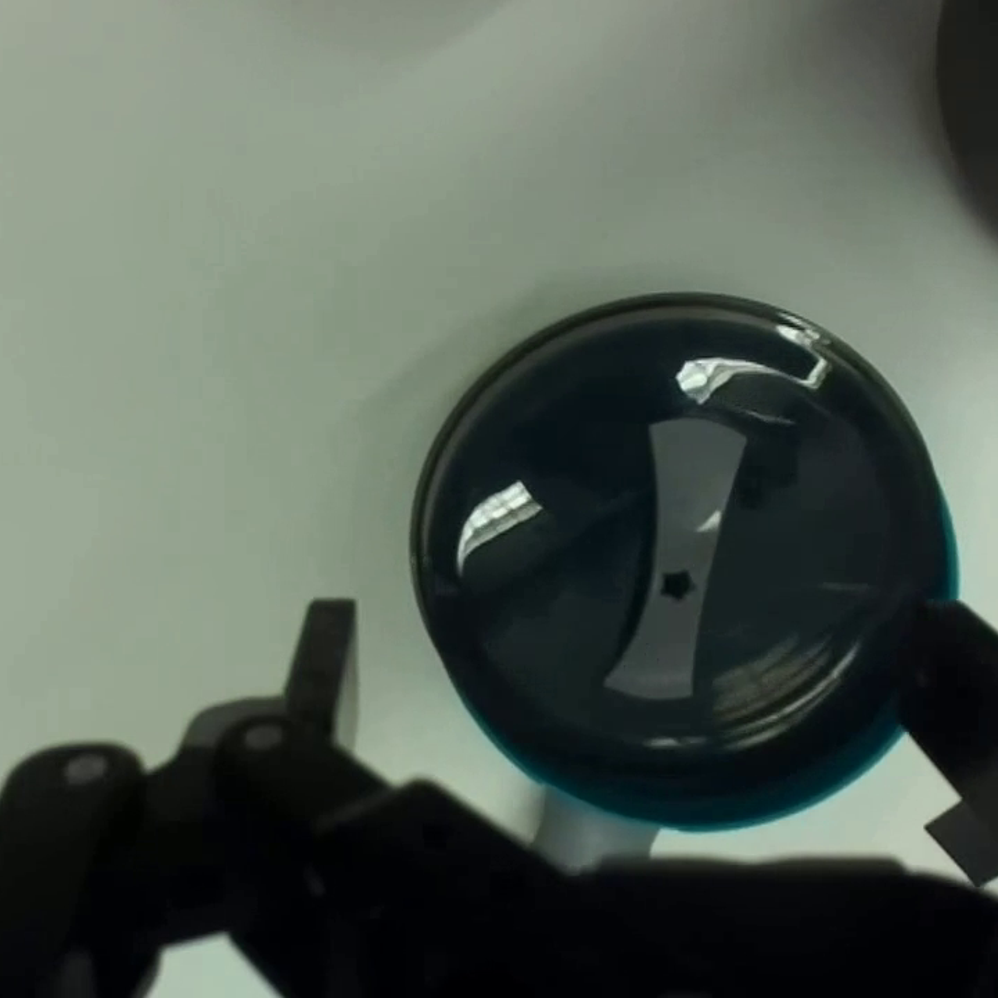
Determine the physical width of the dark glossy lid. A rough figure will do.
Answer: About 11 cm.
